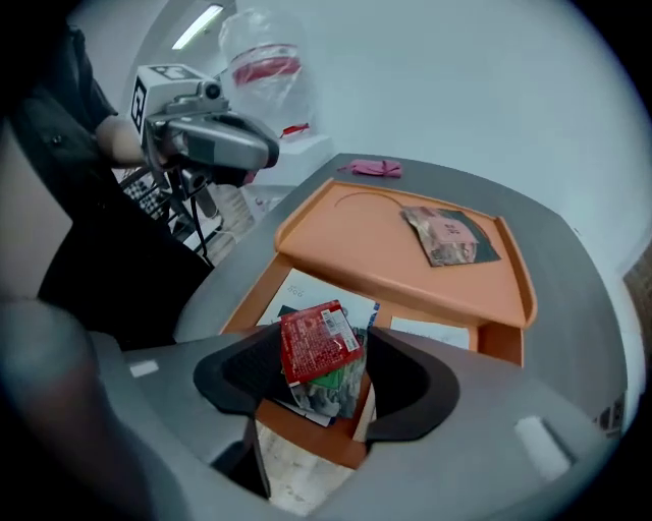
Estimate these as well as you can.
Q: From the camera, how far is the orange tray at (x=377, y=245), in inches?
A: Close to 5.0 inches.
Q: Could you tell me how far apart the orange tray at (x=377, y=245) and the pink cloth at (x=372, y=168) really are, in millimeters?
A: It comes to 376 millimeters.
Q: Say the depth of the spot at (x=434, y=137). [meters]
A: The spot at (x=434, y=137) sits about 0.419 meters away.
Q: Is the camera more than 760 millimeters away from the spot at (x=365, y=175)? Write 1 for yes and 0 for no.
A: 0
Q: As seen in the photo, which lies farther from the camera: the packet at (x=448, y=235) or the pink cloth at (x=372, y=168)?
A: The pink cloth is more distant.
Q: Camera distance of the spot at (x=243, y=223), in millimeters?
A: Close to 1745 millimeters.
